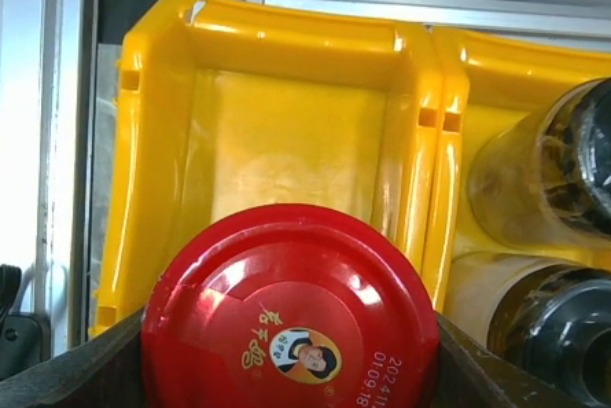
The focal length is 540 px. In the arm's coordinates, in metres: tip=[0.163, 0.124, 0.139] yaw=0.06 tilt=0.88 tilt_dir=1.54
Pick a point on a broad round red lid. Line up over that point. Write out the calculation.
Broad round red lid: pixel (289, 349)
Spot straight below the gripper: (299, 318)
Offset right in the picture ≈ -0.004 m
Offset up in the picture ≈ -0.001 m
Picture right, in the arm's axes = (cos(yaw), sin(yaw)) = (cos(0.06), sin(0.06)) = (0.998, 0.060)
Picture up, in the arm's axes = (-sin(yaw), cos(yaw)) = (-0.060, 0.998)
Move = offset right * picture right + offset up * picture up = -0.004 * (0.998, 0.060) + (-0.001) * (-0.060, 0.998) = (-0.004, -0.001) m
Target = tip + move = (0.163, 0.124) + (-0.004, -0.001) = (0.159, 0.123) m
Length of the move = sqrt((-0.004)^2 + (-0.001)^2) = 0.004 m
Already lined up (within 0.02 m)? 0.004 < 0.02, so yes
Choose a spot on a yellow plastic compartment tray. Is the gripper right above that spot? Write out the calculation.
Yellow plastic compartment tray: pixel (297, 128)
Spot straight below the gripper: (299, 318)
Offset right in the picture ≈ 0.007 m
Offset up in the picture ≈ 0.082 m
Picture right, in the arm's axes = (cos(yaw), sin(yaw)) = (cos(0.06), sin(0.06)) = (0.998, 0.060)
Picture up, in the arm's axes = (-sin(yaw), cos(yaw)) = (-0.060, 0.998)
Move = offset right * picture right + offset up * picture up = 0.007 * (0.998, 0.060) + 0.082 * (-0.060, 0.998) = (0.002, 0.082) m
Target = tip + move = (0.163, 0.124) + (0.002, 0.082) = (0.165, 0.206) m
Length of the move = sqrt(0.002^2 + 0.082^2) = 0.082 m
Lined up (within 0.02 m)? 0.082 >= 0.02, so no
